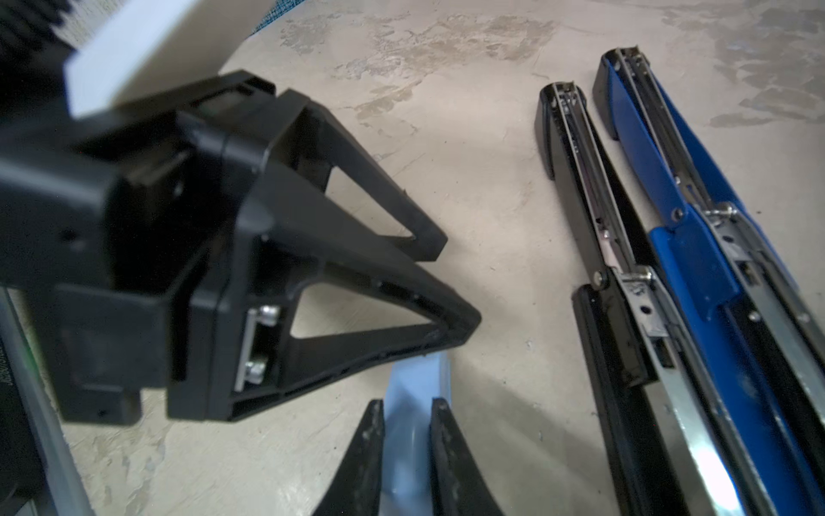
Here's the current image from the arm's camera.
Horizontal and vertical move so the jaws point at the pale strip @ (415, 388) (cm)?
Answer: Roughly 0.4 cm right and 0.0 cm up.
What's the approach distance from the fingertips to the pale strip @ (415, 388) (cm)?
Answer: The pale strip @ (415, 388) is 1.2 cm ahead.
